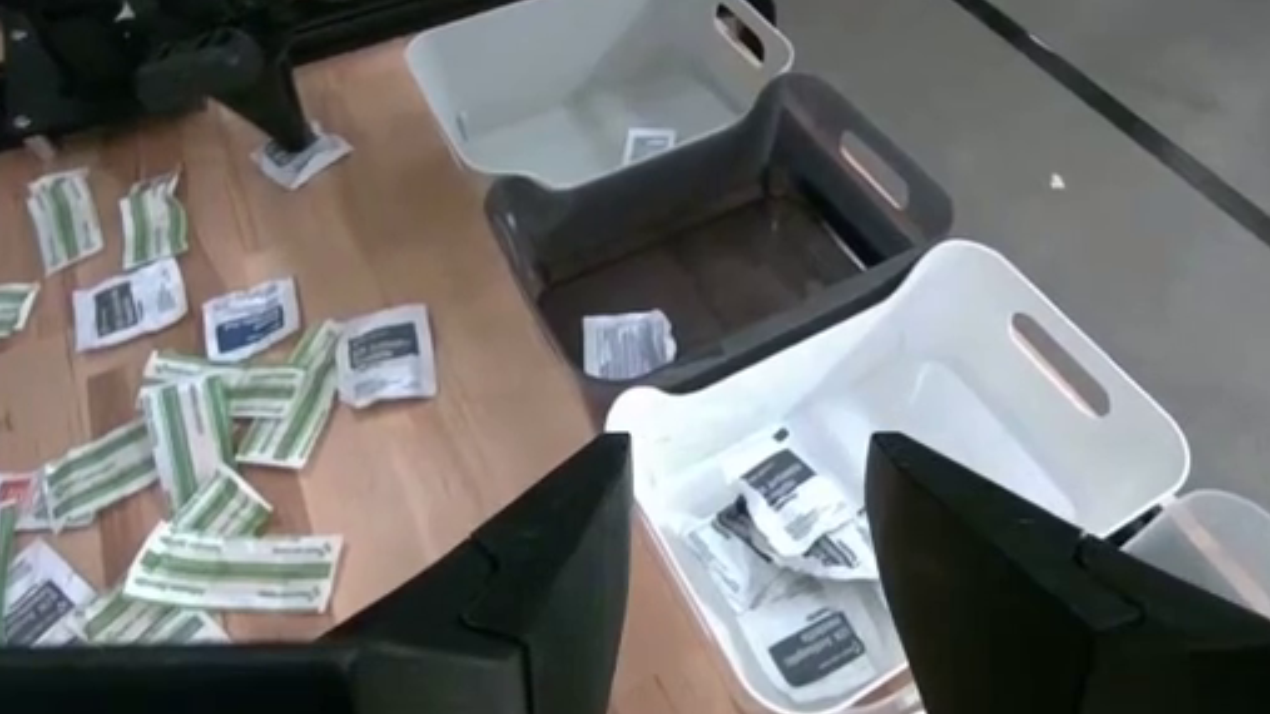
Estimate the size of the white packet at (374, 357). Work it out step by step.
True size: about 4.7 cm
Opposite edges: (339, 363), (431, 349)
Size in the image = sqrt((431 - 339)^2 + (363 - 349)^2) = 93 px
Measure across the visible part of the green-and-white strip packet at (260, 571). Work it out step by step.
True size: about 8.8 cm
Opposite edges: (136, 561), (333, 578)
Size in the image = sqrt((333 - 136)^2 + (578 - 561)^2) = 198 px
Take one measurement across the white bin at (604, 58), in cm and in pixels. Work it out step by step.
True size: about 20.6 cm
Opposite edges: (442, 128), (765, 21)
Size in the image = sqrt((765 - 442)^2 + (128 - 21)^2) = 340 px
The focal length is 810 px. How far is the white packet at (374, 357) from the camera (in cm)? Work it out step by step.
Depth = focal length * true size / size in the image = 810 * 4.7 / 93 = 40.9 cm
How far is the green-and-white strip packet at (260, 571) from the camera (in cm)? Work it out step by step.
Depth = focal length * true size / size in the image = 810 * 8.8 / 198 = 36.0 cm
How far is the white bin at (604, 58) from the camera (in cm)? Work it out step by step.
Depth = focal length * true size / size in the image = 810 * 20.6 / 340 = 49.1 cm
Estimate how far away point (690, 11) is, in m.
0.523
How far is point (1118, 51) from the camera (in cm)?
201.9
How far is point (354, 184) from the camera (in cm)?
50.5
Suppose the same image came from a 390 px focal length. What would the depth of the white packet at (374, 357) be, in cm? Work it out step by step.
Depth = focal length * true size / size in the image = 390 * 4.7 / 93 = 19.7 cm
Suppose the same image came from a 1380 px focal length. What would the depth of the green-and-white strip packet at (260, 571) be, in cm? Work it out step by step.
Depth = focal length * true size / size in the image = 1380 * 8.8 / 198 = 61.3 cm
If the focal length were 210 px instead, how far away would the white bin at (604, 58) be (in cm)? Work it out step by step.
Depth = focal length * true size / size in the image = 210 * 20.6 / 340 = 12.7 cm
